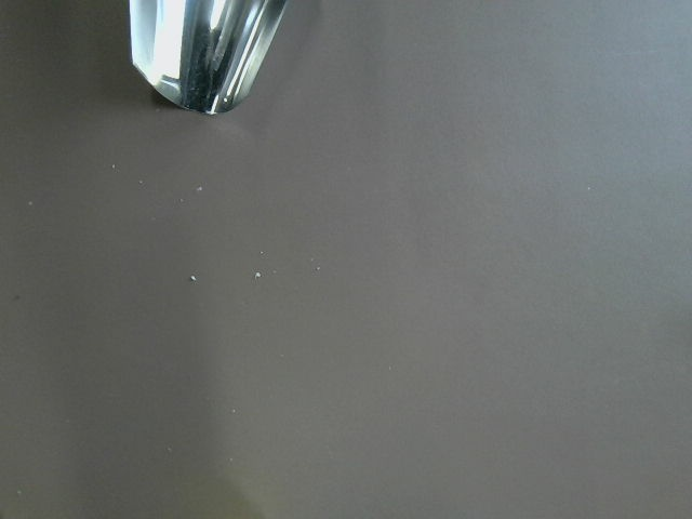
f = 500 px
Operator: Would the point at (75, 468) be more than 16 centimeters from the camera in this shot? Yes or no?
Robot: Yes.
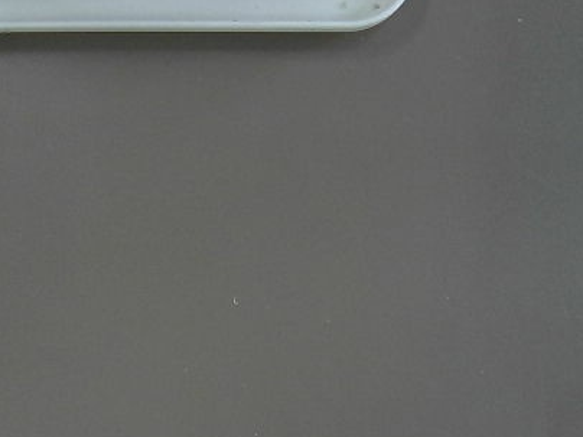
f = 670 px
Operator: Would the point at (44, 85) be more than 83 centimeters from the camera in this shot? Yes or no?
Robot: No.
